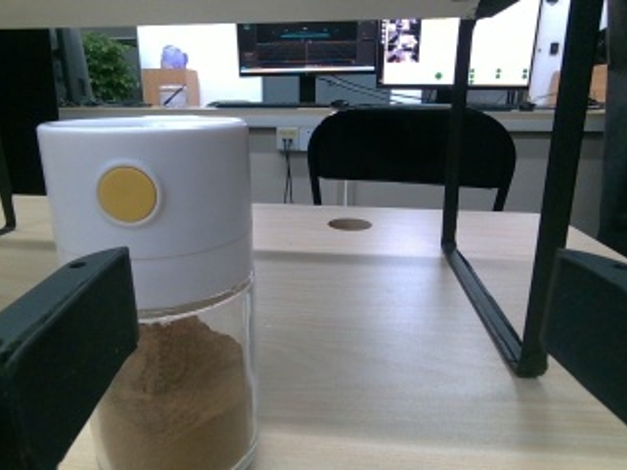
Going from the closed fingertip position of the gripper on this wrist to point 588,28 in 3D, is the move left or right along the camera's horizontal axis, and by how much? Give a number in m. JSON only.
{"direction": "right", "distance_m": 0.109}

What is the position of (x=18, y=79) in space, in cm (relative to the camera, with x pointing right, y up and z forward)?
(-91.1, 48.1, 127.0)

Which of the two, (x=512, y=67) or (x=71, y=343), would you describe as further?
(x=512, y=67)

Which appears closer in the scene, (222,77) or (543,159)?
(543,159)

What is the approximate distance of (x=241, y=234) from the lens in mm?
130

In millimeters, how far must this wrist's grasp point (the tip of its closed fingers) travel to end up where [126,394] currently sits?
75

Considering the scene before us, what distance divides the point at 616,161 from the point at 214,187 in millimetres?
1396

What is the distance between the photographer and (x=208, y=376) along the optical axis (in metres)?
0.131

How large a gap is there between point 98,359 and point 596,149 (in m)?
1.775

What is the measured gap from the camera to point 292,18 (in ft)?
1.199

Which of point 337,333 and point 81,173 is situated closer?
point 81,173

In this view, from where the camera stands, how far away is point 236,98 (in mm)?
4545

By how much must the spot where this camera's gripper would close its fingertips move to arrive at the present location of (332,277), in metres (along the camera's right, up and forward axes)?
(0.010, -0.028, 0.231)

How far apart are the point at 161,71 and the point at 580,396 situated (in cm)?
466.8

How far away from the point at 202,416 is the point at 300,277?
0.694ft

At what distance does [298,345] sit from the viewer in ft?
0.813

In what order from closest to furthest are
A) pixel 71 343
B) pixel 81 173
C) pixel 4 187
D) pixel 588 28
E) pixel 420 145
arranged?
pixel 71 343 < pixel 81 173 < pixel 588 28 < pixel 4 187 < pixel 420 145

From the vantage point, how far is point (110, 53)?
421.5 cm

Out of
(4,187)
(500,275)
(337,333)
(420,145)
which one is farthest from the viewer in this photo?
(420,145)

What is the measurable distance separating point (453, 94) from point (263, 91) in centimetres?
431.2

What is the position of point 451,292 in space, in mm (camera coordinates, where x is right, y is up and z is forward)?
(102, -43, 318)

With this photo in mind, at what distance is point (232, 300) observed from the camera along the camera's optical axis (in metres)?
0.131

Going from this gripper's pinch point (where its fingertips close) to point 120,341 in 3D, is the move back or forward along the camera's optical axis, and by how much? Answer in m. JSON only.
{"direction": "back", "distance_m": 0.033}

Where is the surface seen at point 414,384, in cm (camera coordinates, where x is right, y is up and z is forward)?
(5.0, -7.5, 21.5)

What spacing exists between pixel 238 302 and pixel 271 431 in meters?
0.081

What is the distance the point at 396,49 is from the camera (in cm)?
170.2

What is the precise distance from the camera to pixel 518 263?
0.378 meters
